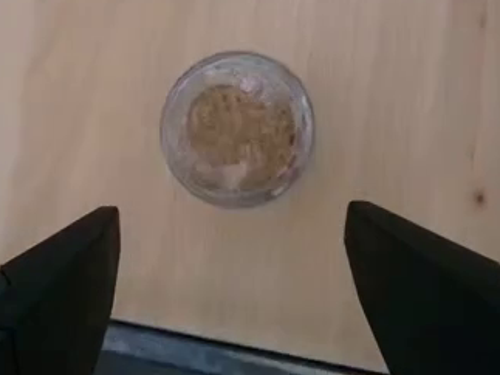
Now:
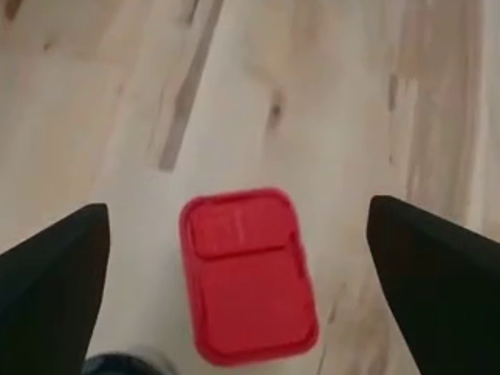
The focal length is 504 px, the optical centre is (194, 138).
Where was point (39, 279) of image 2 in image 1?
on the gripper
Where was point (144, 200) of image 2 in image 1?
out of view
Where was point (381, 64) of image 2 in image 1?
out of view
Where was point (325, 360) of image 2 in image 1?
out of view
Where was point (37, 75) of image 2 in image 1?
hidden
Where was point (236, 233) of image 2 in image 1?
out of view
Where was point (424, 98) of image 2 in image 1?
out of view
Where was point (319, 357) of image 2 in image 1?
out of view
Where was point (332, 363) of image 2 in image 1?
out of view
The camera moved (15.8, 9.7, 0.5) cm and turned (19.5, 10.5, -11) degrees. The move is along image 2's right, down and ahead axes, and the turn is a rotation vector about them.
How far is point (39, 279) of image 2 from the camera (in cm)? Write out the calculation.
In image 1: it moves with the camera, so can't triangulate
Depth ≈ 7.2 cm
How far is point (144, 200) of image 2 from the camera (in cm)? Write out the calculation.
In image 1: out of view, so can't triangulate
Depth ≈ 28.8 cm
